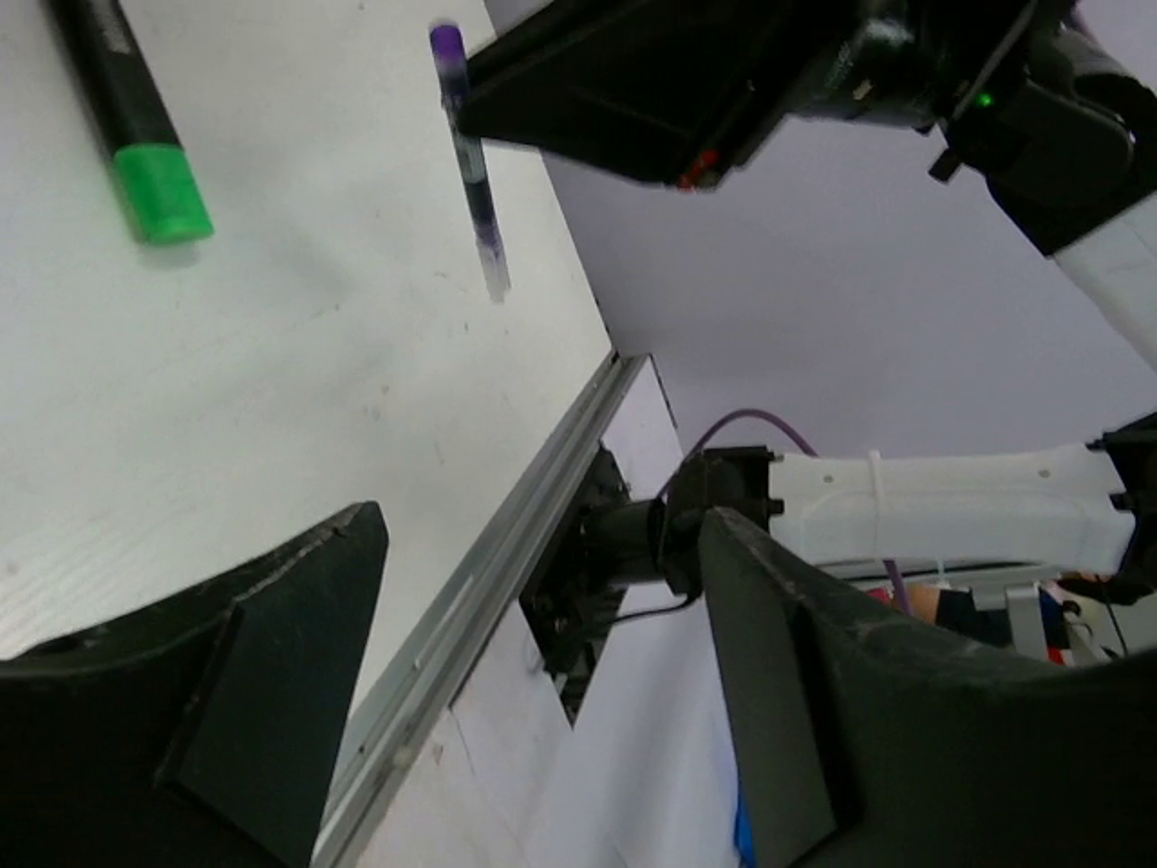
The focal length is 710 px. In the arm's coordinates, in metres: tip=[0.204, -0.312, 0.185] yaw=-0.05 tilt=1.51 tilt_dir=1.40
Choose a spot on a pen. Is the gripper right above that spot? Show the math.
Pen: pixel (467, 156)
Where the gripper would land: (67, 624)
Gap right in the image ≈ -0.003 m
Gap up in the image ≈ 0.133 m
Image right, in the arm's axes = (cos(yaw), sin(yaw)) = (cos(-0.05), sin(-0.05)) = (0.999, -0.050)
Image up, in the arm's axes = (-sin(yaw), cos(yaw)) = (0.050, 0.999)
Move = gap right * image right + gap up * image up = -0.003 * (0.999, -0.050) + 0.133 * (0.050, 0.999) = (0.004, 0.133) m
Goal = tip + move = (0.204, -0.312) + (0.004, 0.133) = (0.208, -0.179) m
Length of the move = sqrt(0.004^2 + 0.133^2) = 0.133 m
Lined up (within 0.02 m)? 0.133 >= 0.02, so no
